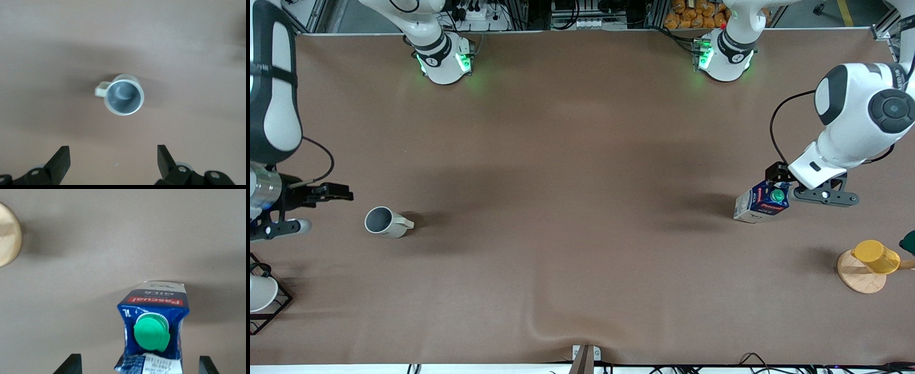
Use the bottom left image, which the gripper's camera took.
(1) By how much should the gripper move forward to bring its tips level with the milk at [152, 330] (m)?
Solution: 0.020 metres
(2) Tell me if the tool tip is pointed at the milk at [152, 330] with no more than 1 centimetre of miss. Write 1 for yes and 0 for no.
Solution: 0
